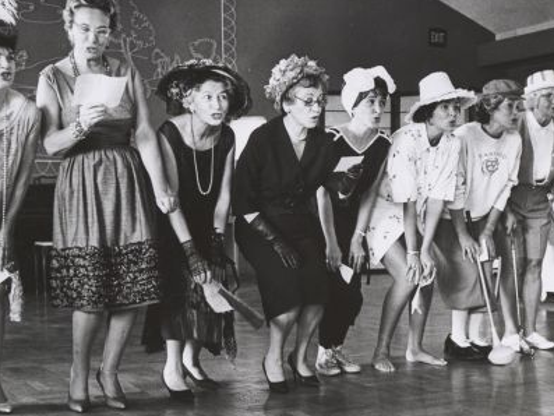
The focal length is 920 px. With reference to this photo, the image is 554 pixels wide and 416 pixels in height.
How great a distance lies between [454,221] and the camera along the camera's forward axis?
4.72 m

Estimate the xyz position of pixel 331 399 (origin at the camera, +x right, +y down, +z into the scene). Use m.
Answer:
(0.23, 0.81, 3.88)

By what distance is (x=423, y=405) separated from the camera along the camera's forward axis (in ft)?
12.3

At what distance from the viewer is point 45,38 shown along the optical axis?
9.30 metres

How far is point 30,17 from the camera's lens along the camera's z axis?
364 inches

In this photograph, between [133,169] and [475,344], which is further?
[475,344]

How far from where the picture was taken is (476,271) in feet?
15.5

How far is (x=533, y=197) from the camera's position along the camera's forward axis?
16.8ft

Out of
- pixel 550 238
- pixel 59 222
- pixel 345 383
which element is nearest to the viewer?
pixel 59 222

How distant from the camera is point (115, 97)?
3482 millimetres

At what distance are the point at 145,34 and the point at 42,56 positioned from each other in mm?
1182

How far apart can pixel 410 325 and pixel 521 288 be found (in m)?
0.82

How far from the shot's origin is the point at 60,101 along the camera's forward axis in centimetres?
361

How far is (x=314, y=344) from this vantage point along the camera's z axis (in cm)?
550

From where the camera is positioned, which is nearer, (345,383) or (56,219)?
(56,219)

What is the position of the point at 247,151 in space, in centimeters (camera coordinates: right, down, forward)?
(-13, -25, 408)

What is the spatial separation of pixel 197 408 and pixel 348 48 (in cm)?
792

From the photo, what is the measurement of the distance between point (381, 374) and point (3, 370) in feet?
6.34

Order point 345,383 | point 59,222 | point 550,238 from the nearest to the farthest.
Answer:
point 59,222
point 345,383
point 550,238

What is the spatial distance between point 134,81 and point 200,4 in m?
6.72

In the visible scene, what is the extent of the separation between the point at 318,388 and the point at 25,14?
6385mm

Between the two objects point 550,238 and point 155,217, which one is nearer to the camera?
point 155,217

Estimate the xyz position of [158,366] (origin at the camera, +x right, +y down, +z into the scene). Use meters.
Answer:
(-0.62, 0.82, 4.78)
